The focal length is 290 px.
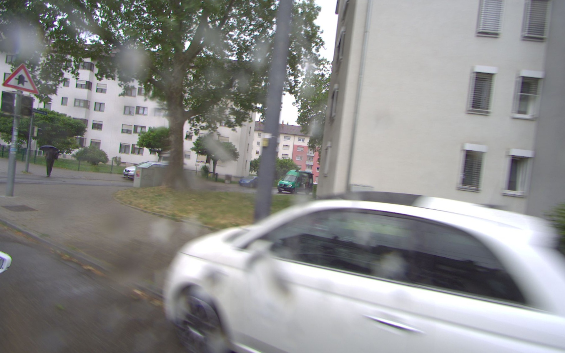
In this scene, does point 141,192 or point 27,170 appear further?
point 27,170

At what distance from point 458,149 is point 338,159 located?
423 cm

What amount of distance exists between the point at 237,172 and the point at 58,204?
36064 mm

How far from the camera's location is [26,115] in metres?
25.7

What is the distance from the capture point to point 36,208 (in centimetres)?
747

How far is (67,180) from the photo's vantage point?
16.5 metres

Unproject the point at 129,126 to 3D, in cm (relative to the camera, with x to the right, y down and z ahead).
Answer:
(-2349, -844, 4406)

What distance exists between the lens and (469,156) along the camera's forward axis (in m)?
10.9

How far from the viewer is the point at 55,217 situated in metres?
6.61

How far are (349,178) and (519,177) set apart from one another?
6.06 metres

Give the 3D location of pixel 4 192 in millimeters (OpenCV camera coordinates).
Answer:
(-8542, 235, 8885)

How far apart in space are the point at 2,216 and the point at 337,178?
9.14 meters

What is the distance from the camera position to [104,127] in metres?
44.2

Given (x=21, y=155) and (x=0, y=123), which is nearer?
(x=21, y=155)

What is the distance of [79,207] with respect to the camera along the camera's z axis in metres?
8.08

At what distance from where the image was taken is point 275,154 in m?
7.04

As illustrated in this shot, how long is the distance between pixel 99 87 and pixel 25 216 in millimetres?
46562

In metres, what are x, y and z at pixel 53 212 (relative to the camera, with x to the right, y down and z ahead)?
(-5.62, 0.66, 7.09)

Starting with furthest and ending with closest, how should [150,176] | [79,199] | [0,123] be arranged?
[0,123] > [150,176] > [79,199]

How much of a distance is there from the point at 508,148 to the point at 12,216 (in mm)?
14398

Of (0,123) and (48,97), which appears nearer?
(48,97)

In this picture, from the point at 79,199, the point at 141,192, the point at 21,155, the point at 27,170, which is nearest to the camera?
the point at 79,199

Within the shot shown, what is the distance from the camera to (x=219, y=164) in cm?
4344
